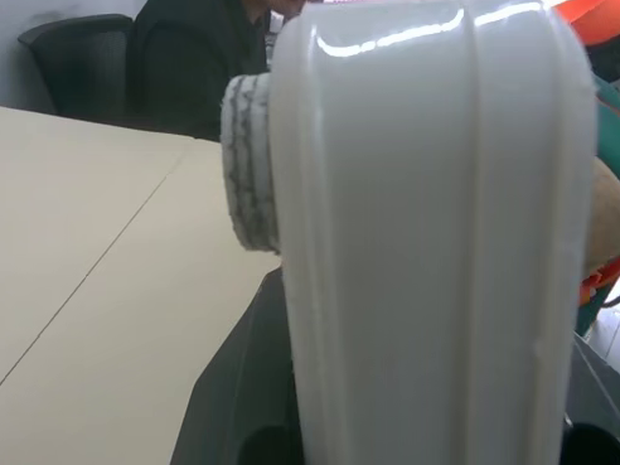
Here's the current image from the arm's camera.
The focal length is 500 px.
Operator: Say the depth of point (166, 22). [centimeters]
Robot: approximately 85.3 centimeters
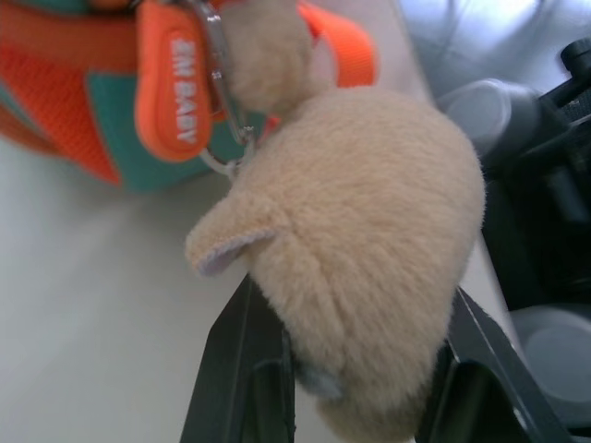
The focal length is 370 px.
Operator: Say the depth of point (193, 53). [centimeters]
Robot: approximately 8.0 centimeters
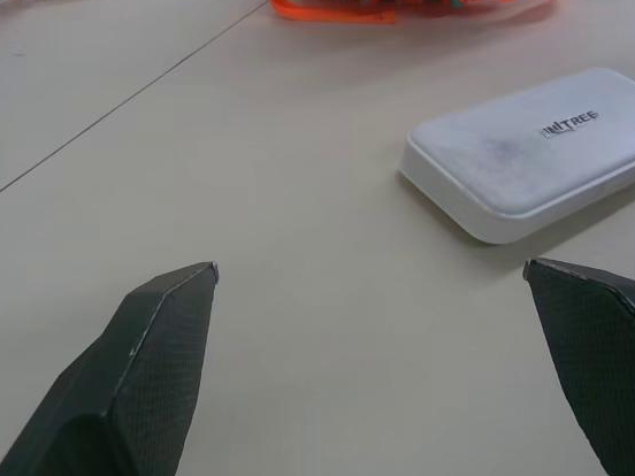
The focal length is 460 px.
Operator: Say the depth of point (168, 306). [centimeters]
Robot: approximately 7.3 centimeters
